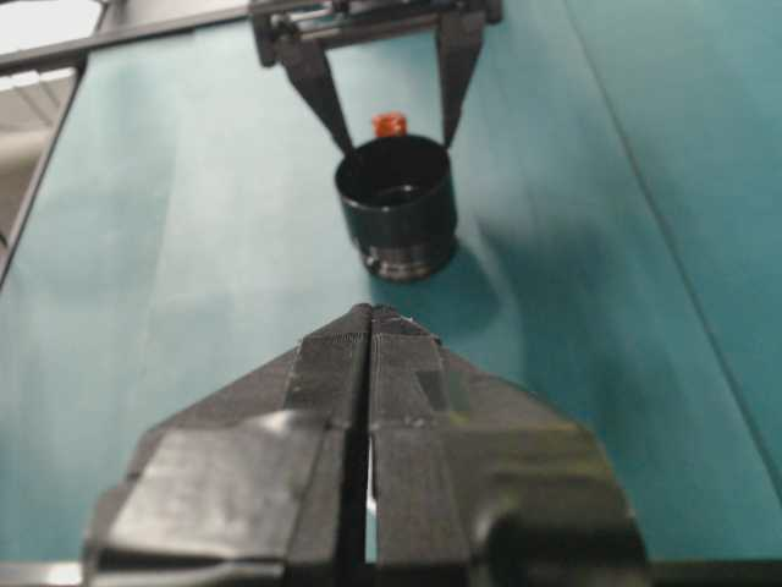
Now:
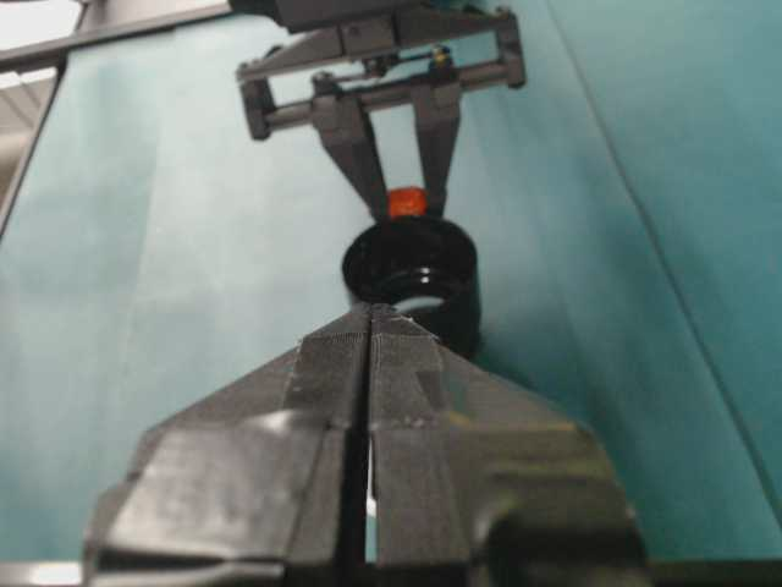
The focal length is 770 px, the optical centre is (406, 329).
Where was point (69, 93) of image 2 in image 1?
[88, 93]
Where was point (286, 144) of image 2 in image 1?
[307, 147]
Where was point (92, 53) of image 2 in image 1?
[112, 53]
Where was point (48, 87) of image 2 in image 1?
[67, 87]
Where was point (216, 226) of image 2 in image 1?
[235, 228]
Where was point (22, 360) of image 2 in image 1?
[41, 360]
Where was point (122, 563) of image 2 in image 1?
on the gripper
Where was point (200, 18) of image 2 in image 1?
[220, 19]
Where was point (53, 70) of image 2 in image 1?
[72, 70]
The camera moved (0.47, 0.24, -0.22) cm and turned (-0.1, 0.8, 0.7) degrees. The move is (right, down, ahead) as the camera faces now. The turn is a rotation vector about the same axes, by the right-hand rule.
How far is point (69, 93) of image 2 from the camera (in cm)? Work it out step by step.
In image 1: (88, 93)
Lens distortion: small
Without the rotation = (88, 93) rotated by (0.1, -0.8, -0.7) degrees = (72, 94)
Parallax in x = 72 - 69 = 3 px, too small to triangulate
Depth by eye ≈ 71.9 cm
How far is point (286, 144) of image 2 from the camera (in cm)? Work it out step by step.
In image 1: (307, 147)
Lens distortion: small
Without the rotation = (307, 147) rotated by (0.1, -0.8, -0.7) degrees = (294, 147)
Parallax in x = 294 - 286 = 8 px, too small to triangulate
Depth by eye ≈ 60.2 cm
